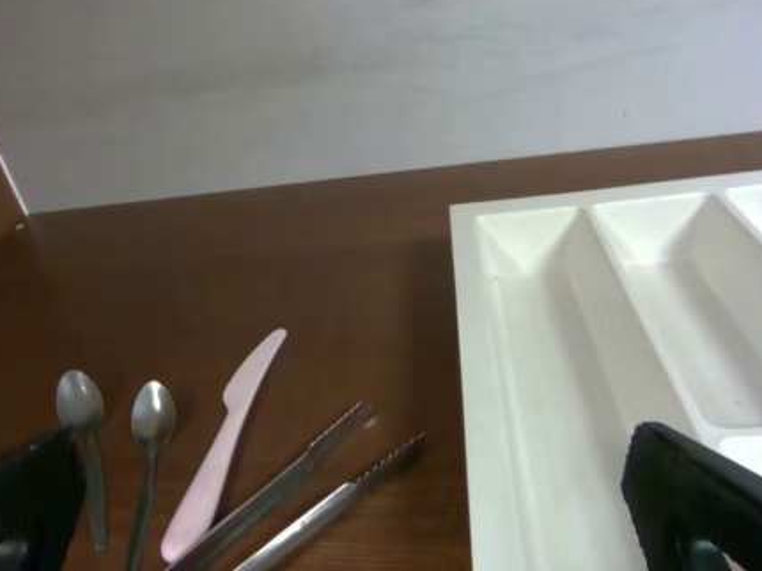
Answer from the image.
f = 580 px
- If I pad the canvas so the spoon at (x=153, y=410) ends up centred, which side needs no padding, left or right?
- right
- In OpenGL-style texture coordinates with v = 0 at the bottom of the image, which has the smaller v, the spoon at (x=153, y=410) or the shiny handle at (x=140, y=520)?
- the shiny handle
- Making a two-panel strip of the metal utensil at (x=349, y=492) and the spoon at (x=153, y=410) arranged as they are in the photo, which panel goes on the left, the spoon at (x=153, y=410) or the metal utensil at (x=349, y=492)?
- the spoon
- Always grabbing the leftmost remaining item in view, which of the shiny handle at (x=140, y=520) or the metal utensil at (x=349, y=492) gets picked second?
- the metal utensil
